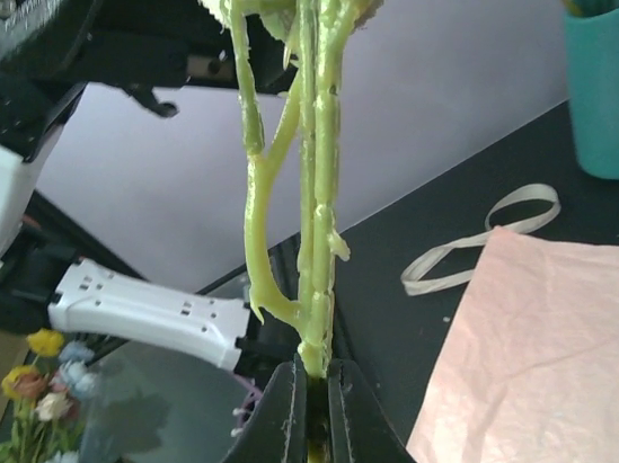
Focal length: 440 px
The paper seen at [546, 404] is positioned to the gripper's right.
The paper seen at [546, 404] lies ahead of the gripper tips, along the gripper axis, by 228 mm.
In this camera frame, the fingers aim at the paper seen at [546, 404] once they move down.
